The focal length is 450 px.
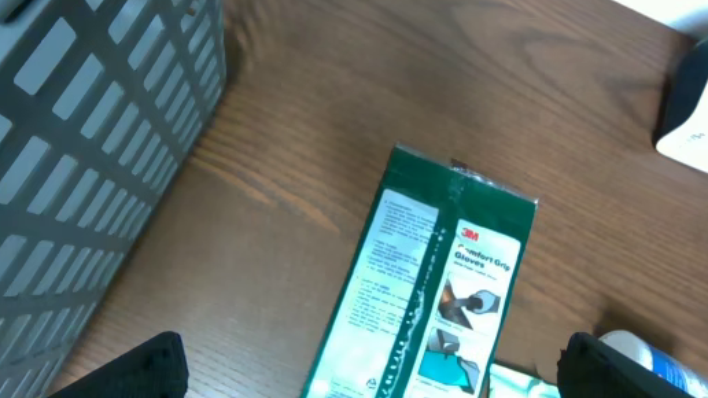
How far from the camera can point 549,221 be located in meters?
0.406

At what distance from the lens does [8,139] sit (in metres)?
0.145

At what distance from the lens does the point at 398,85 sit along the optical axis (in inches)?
16.48

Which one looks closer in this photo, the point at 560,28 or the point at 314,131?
the point at 314,131

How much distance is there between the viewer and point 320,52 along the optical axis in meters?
0.417

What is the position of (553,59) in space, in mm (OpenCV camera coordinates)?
(204, -142, 445)

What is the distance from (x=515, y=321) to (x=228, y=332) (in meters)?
0.241

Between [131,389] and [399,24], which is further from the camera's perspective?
[399,24]

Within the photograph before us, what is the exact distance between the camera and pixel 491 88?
0.429 meters

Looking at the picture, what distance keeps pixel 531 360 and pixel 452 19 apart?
329mm

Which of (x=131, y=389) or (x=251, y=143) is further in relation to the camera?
(x=251, y=143)

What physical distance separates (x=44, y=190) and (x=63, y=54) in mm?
60

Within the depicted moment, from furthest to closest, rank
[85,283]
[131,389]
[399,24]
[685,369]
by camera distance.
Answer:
[399,24]
[685,369]
[85,283]
[131,389]

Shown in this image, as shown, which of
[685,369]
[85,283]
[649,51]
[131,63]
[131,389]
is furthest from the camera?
[649,51]

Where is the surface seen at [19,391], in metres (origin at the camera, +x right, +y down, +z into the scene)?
(-0.191, 0.111, 0.261)

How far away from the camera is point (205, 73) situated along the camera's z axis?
0.962ft

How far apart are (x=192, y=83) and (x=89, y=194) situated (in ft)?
0.314

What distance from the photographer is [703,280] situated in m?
0.411

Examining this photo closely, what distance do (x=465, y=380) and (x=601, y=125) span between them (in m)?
0.283

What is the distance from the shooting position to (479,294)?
37.0 centimetres

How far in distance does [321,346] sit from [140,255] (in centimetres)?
16.1

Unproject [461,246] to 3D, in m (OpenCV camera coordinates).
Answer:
(0.092, 0.040, 0.377)

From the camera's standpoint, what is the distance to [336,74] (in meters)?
0.414
